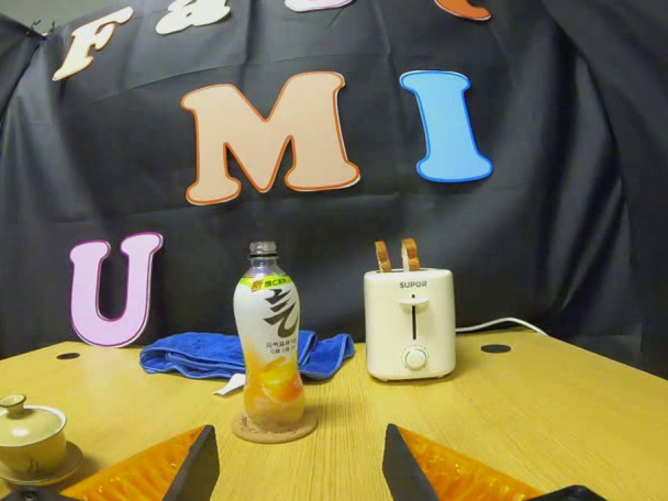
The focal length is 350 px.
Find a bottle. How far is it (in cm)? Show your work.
Position in the image: (264, 299)
Edges: (239, 337), (296, 335)
Span in the image = sqrt((296 - 239)**2 + (337 - 335)**2) = 57 px
True span ~ 5.5 cm
Depth = focal length * true span / span in the image = 350 * 5.5 / 57 = 33.8 cm
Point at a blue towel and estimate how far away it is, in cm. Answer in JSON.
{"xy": [200, 354], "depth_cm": 57.3}
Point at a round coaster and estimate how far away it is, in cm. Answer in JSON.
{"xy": [264, 436], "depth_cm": 32.4}
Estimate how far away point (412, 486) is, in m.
0.10
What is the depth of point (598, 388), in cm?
31.3
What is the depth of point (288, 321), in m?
0.33
